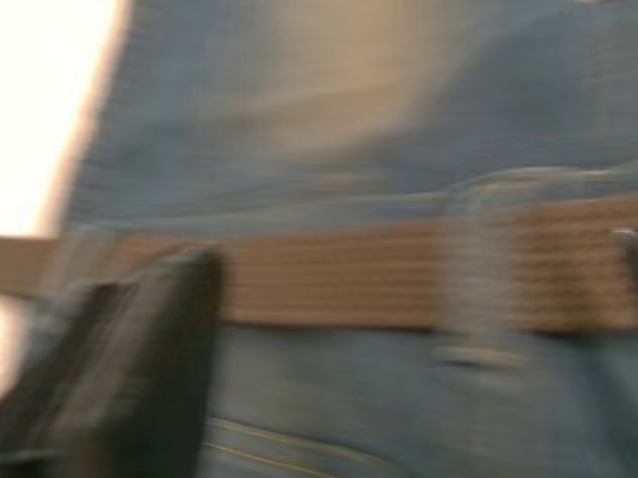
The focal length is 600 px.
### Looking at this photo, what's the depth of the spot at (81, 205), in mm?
roughly 291 millimeters

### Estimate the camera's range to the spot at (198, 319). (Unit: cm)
roughly 8.5 centimeters

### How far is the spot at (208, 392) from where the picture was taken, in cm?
roughly 9.1 centimeters

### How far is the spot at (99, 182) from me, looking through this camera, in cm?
roughly 29.3 centimeters

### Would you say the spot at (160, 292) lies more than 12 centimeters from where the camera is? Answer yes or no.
no

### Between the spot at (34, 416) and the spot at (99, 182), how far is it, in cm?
roughly 24.6 centimeters

